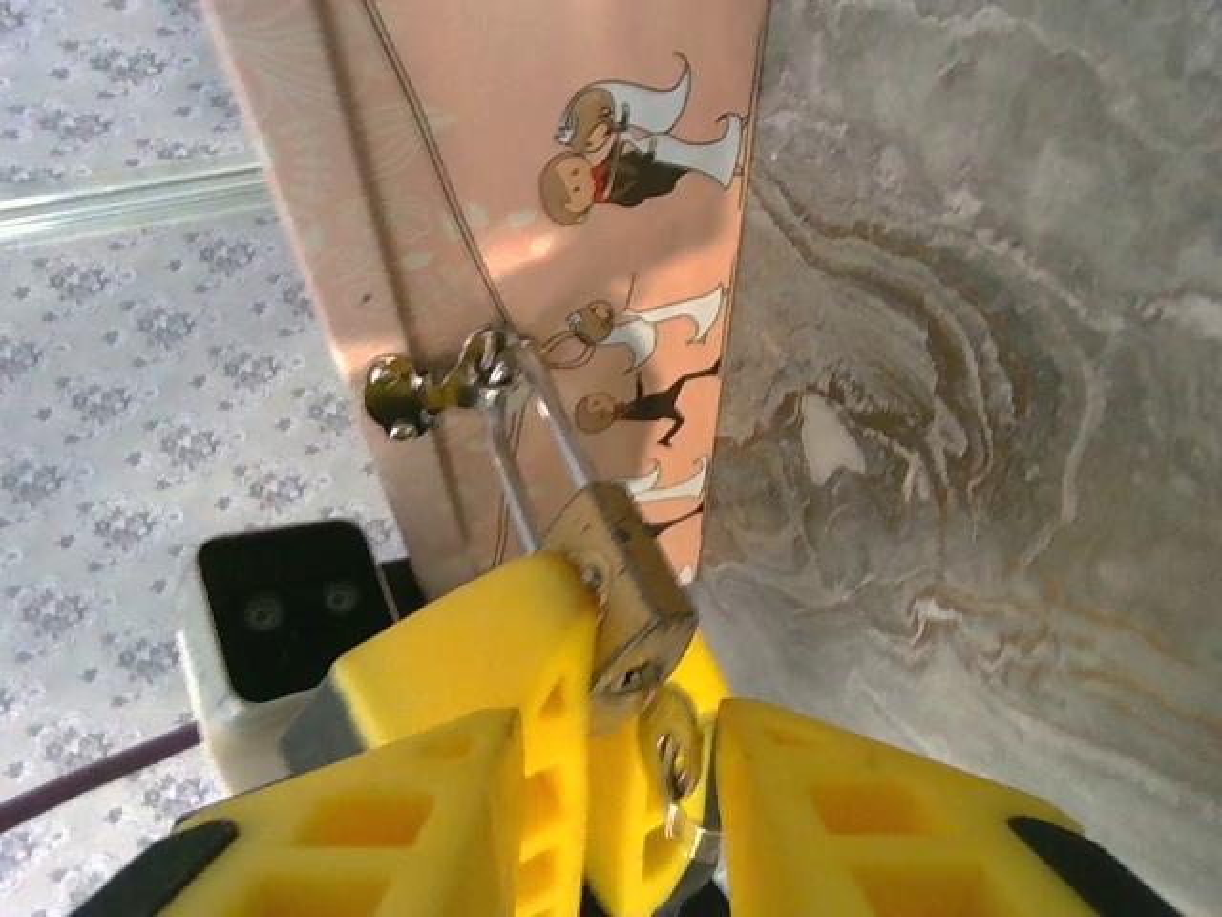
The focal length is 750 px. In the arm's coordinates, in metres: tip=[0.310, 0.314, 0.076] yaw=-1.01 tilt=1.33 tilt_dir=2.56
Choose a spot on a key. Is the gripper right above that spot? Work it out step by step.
Key: at (671, 751)
Where the gripper would land: (1017, 623)
Offset right in the picture: about -0.006 m
Offset up in the picture: about -0.026 m
Picture right, in the arm's axes = (cos(yaw), sin(yaw)) = (cos(-1.01), sin(-1.01)) = (0.532, -0.847)
Picture up, in the arm's axes = (-sin(yaw), cos(yaw)) = (0.847, 0.532)
Move = offset right * picture right + offset up * picture up = -0.006 * (0.532, -0.847) + (-0.026) * (0.847, 0.532) = (-0.025, -0.009) m
Goal = tip + move = (0.310, 0.314) + (-0.025, -0.009) = (0.285, 0.305) m
Distance to move = sqrt((-0.025)^2 + (-0.009)^2) = 0.027 m
Lined up (within 0.02 m)? 0.027 >= 0.02, so no
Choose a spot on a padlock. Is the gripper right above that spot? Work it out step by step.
Padlock: at (613, 553)
Where the gripper would land: (1017, 623)
Offset right in the picture: about -0.024 m
Offset up in the picture: about 0.005 m
Picture right, in the arm's axes = (cos(yaw), sin(yaw)) = (cos(-1.01), sin(-1.01)) = (0.532, -0.847)
Picture up, in the arm's axes = (-sin(yaw), cos(yaw)) = (0.847, 0.532)
Move = offset right * picture right + offset up * picture up = -0.024 * (0.532, -0.847) + 0.005 * (0.847, 0.532) = (-0.009, 0.023) m
Goal = tip + move = (0.310, 0.314) + (-0.009, 0.023) = (0.301, 0.337) m
Distance to move = sqrt((-0.009)^2 + 0.023^2) = 0.025 m
Lined up (within 0.02 m)? 0.025 >= 0.02, so no
